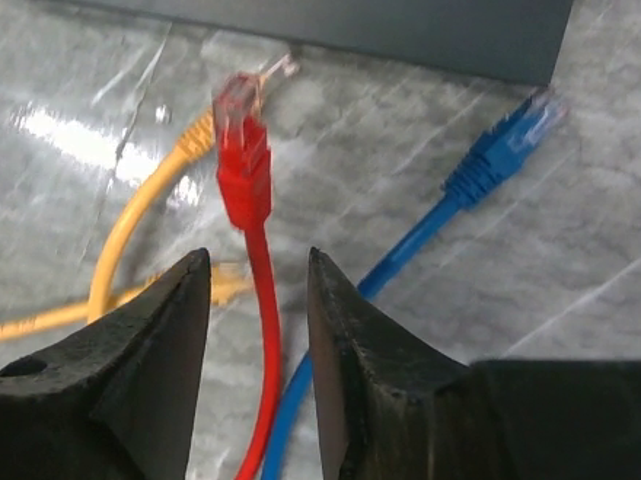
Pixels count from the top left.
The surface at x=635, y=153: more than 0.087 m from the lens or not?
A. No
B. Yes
B.
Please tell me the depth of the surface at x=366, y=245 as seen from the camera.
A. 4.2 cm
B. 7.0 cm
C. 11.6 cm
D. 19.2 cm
D.
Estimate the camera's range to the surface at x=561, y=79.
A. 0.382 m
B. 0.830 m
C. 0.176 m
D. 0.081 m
C.
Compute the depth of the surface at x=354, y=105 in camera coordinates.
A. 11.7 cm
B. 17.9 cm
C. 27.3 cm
B.
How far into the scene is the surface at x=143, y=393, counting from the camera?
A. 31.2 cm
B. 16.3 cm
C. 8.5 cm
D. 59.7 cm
C.
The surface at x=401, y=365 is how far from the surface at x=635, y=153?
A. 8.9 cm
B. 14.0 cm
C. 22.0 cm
B.
